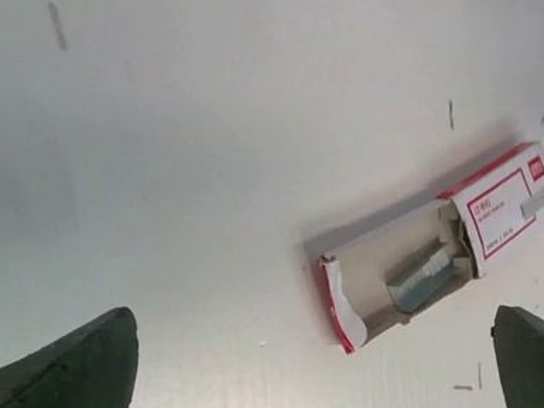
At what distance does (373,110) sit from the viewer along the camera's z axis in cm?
24.0

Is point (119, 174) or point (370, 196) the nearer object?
point (119, 174)

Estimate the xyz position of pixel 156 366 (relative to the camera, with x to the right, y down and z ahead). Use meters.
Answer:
(-0.036, 0.050, 0.189)

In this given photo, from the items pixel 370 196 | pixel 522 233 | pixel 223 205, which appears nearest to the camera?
pixel 223 205

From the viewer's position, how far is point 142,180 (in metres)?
0.190

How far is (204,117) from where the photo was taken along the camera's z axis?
7.94 inches

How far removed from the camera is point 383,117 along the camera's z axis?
0.243 meters

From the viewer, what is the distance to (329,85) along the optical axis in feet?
0.753

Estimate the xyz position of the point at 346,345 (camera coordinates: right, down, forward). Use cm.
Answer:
(2.8, 5.2, 21.9)

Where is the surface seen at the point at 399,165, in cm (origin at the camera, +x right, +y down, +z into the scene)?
(5.2, -1.5, 24.7)

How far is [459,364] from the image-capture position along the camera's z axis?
26.4 centimetres

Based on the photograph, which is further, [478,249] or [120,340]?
[478,249]

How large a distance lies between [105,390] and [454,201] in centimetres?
16.6

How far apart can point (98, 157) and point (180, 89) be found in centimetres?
3.4

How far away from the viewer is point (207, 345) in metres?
0.199

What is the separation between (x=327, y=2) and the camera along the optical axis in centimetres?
23.0

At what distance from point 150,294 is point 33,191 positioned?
4.5 centimetres

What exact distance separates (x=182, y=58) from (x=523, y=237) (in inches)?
6.66

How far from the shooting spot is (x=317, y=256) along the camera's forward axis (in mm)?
223

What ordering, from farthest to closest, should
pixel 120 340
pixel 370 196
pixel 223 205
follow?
pixel 370 196 → pixel 223 205 → pixel 120 340

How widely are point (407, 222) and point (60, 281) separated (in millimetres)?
134

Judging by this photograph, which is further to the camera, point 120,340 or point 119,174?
point 119,174
